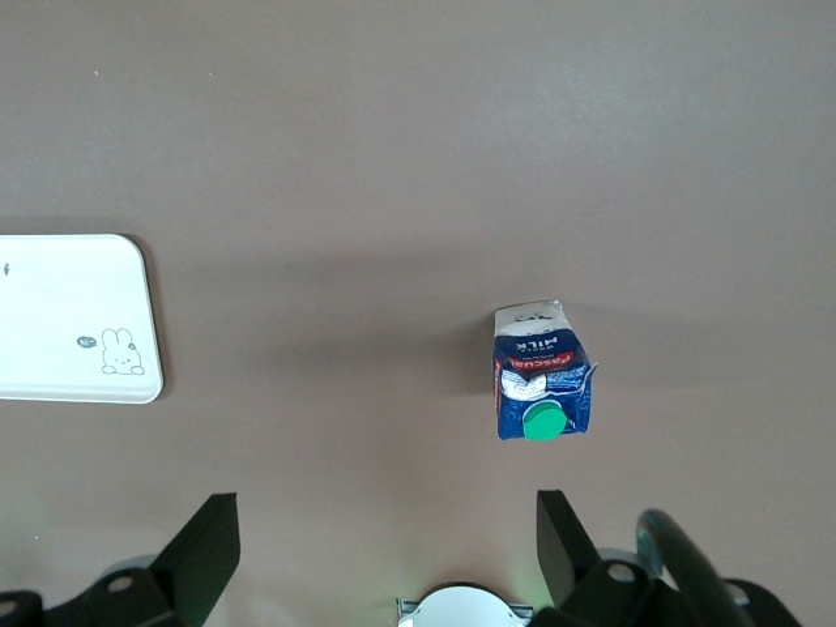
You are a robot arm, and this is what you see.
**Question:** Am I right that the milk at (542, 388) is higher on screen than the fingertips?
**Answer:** Yes.

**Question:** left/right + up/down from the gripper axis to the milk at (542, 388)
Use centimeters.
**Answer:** Right by 10.5 centimeters / down by 2.1 centimeters.

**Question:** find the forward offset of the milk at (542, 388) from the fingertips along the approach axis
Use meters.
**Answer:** 0.217 meters.

